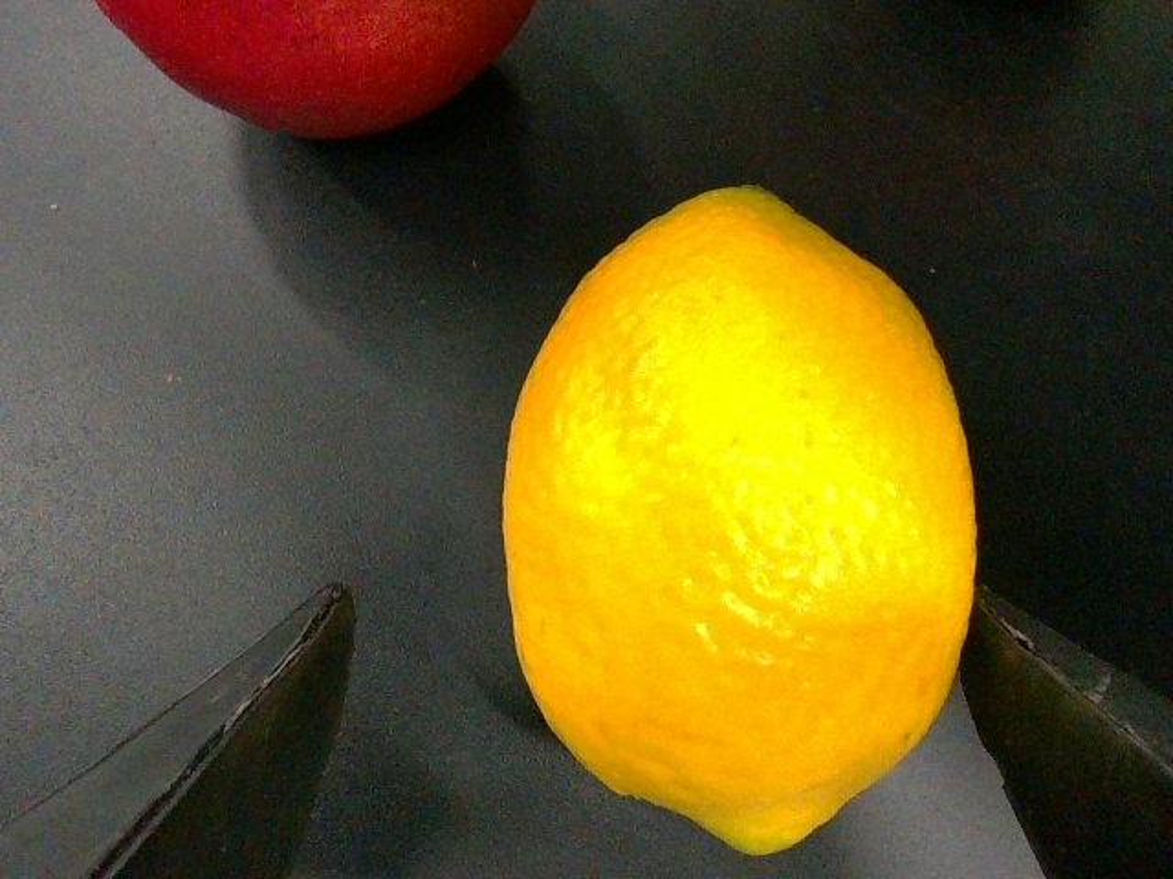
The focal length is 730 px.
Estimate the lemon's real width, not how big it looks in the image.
2.6 inches
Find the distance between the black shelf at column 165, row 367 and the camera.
5.9 inches
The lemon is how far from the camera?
3.1 inches
